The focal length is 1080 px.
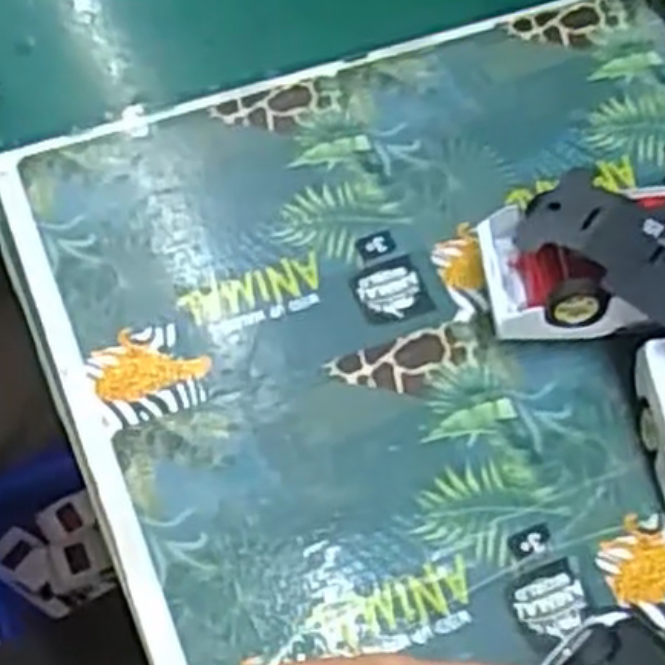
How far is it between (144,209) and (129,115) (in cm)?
5.3

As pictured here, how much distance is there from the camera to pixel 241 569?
0.371 metres

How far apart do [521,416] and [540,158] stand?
0.413 ft

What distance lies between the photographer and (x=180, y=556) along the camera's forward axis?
0.370m

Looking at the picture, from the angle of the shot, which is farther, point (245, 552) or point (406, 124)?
point (406, 124)

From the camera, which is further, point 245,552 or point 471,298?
point 471,298

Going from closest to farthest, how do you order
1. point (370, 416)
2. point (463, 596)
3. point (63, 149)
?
point (463, 596) → point (370, 416) → point (63, 149)

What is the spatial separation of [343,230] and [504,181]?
0.073 m

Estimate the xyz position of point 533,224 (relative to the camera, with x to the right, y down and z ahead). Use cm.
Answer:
(7.5, -4.0, 40.9)

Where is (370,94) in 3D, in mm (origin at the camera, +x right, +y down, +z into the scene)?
(16, -104, 489)

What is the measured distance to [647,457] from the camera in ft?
1.296

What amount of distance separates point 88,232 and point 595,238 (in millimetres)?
199

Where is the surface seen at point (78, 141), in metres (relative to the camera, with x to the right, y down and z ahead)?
(-0.108, -0.081, 0.470)

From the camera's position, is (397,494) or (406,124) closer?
(397,494)

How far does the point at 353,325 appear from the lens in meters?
0.425

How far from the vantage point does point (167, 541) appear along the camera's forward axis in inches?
14.66

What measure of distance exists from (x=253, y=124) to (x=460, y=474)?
7.36 inches

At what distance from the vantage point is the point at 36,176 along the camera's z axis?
0.459 m

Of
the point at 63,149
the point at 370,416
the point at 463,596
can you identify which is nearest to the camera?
the point at 463,596

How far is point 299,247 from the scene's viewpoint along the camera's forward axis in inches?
17.45

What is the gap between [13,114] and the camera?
48.4 cm

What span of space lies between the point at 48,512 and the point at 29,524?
0.025 meters

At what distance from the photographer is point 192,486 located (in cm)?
38.4
